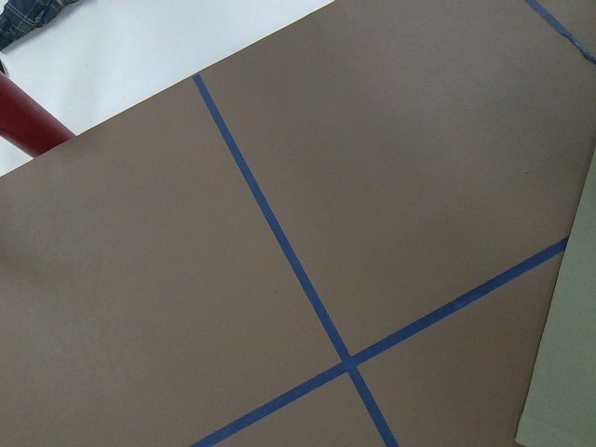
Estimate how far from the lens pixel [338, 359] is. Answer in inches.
16.7 inches.
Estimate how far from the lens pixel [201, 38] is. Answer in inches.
28.4 inches.
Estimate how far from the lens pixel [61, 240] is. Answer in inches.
20.2 inches.
